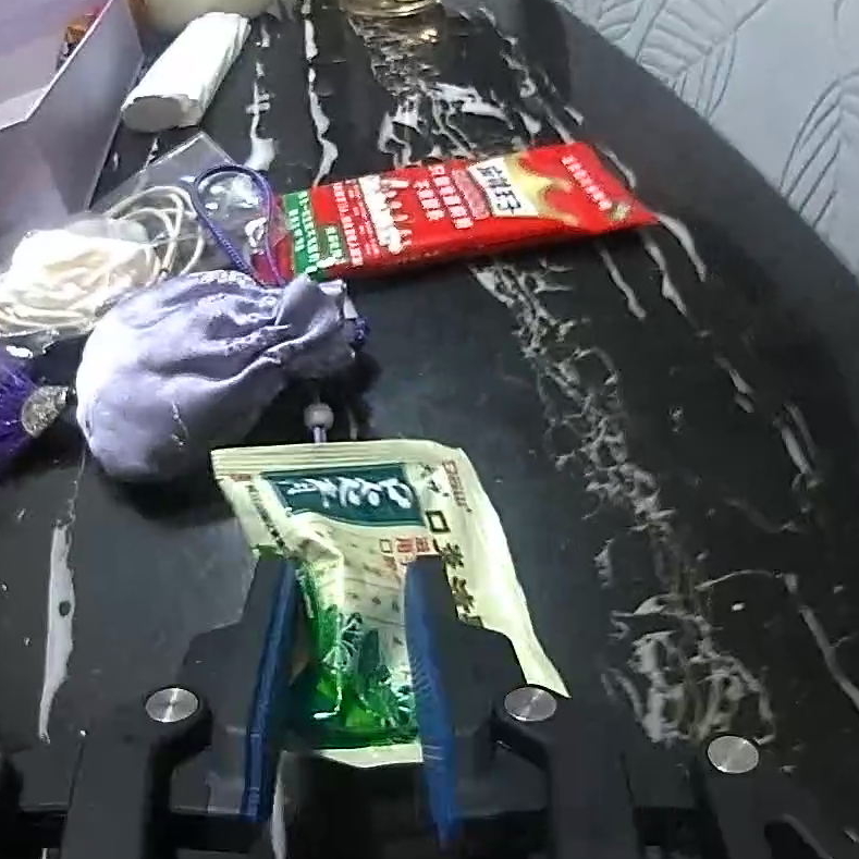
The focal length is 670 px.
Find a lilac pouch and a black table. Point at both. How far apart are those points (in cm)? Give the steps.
Lilac pouch: pixel (200, 363), depth ≈ 15.8 cm
Black table: pixel (744, 525), depth ≈ 14.0 cm
Offset in the image plane ≈ 13.7 cm
Depth offset = 15.8 − 14.0 = 1.8 cm
Total distance = √(offset in the image plane² + depth offset²) = √(13.7² + 1.8²) = 13.8 cm
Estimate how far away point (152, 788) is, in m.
0.064
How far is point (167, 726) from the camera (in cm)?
7.3
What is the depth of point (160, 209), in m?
0.240
